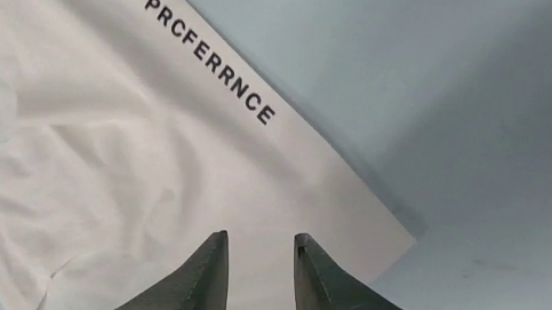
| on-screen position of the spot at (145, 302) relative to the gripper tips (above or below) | below |
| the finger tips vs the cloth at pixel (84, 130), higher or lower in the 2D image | lower |
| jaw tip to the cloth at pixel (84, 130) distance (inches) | 5.3 |
